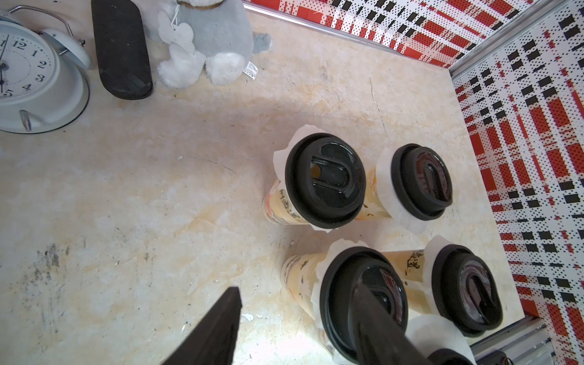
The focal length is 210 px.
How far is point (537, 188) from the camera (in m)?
0.563
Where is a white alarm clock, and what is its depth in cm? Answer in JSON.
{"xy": [55, 78], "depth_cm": 24.6}
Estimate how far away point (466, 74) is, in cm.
71.4
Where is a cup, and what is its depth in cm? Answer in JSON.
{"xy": [449, 282], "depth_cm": 22.1}
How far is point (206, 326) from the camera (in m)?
0.069
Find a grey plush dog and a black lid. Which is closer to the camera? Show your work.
Grey plush dog: pixel (226, 42), depth ≈ 31.3 cm
Black lid: pixel (325, 171), depth ≈ 19.4 cm
Compare the depths: 19.4 < 31.3
Closer to the camera: black lid
